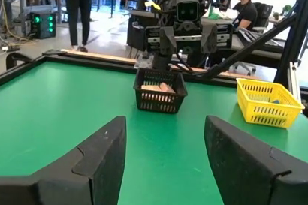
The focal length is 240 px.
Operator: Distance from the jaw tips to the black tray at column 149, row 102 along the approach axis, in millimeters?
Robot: 368 millimeters
